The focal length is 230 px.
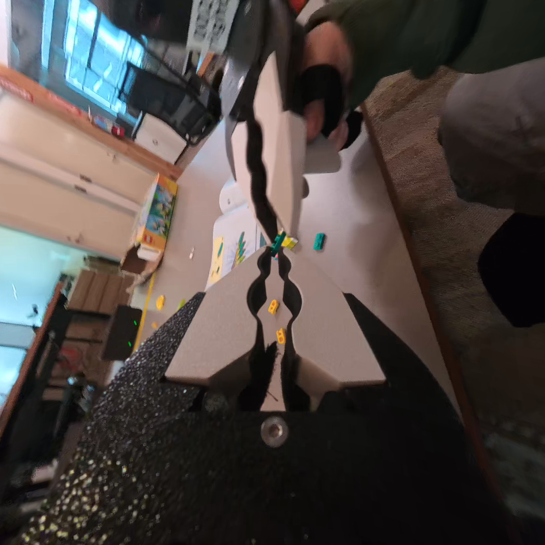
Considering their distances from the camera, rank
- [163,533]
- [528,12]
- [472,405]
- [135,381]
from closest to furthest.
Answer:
[163,533], [135,381], [528,12], [472,405]

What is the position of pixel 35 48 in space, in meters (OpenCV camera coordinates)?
(-3.658, -3.453, 3.523)

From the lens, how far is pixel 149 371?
65 mm

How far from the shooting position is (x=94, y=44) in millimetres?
3899

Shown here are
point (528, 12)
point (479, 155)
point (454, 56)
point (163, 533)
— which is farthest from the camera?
point (479, 155)

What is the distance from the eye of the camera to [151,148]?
4133 mm

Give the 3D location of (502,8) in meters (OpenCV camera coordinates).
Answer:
(0.142, -0.163, 0.141)

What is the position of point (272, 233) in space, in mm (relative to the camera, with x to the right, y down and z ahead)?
(0, -25, 146)

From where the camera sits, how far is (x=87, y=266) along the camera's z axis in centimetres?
356.6

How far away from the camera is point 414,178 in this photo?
0.88 metres

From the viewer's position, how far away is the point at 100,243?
3727mm

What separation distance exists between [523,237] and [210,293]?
373mm

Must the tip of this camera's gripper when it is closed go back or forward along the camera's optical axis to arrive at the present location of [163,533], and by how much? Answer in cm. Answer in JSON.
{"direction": "back", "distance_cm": 11.5}

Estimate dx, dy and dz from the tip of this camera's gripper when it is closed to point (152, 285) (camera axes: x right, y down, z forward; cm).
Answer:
(-31.6, 4.8, 44.6)

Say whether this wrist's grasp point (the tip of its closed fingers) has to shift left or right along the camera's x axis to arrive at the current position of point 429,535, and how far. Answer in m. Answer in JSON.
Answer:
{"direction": "right", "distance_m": 0.025}

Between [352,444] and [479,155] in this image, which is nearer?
[352,444]

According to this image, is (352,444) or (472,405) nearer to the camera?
(352,444)

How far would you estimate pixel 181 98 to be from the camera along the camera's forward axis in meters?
1.78

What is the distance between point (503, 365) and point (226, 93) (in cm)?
82.2

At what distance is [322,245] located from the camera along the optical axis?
21.8cm

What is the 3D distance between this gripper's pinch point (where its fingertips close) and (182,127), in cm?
245.9

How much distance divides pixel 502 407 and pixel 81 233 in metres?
4.77

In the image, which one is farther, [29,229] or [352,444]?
[29,229]

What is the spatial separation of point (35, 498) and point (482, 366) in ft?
6.55

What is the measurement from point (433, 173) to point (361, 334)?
102.6 centimetres

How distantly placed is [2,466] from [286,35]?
1.94 metres

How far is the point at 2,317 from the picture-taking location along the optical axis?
8.935ft
